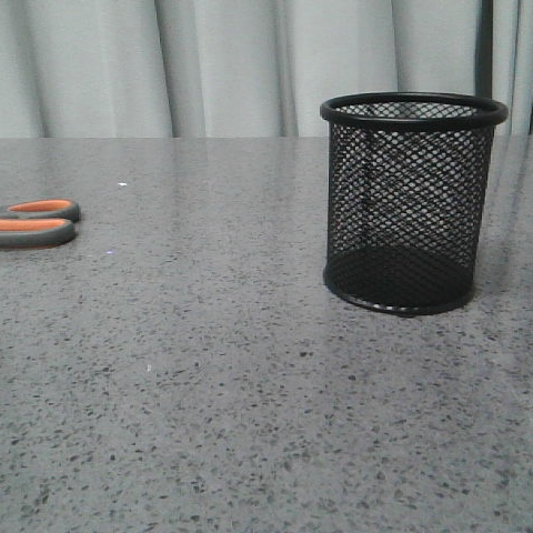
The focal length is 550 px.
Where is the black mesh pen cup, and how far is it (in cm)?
(408, 195), 24.9 cm
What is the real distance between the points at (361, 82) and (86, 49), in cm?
34.2
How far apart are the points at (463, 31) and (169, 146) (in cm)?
38.2
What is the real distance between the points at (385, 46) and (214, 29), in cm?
19.7
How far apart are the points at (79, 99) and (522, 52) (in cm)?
54.6
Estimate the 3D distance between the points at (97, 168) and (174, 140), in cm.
11.2
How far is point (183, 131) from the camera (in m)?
0.715
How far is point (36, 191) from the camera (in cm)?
69.8
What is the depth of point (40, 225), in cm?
37.3
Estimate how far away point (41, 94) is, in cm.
69.1
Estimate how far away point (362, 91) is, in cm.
64.5
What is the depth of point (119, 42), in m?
0.625
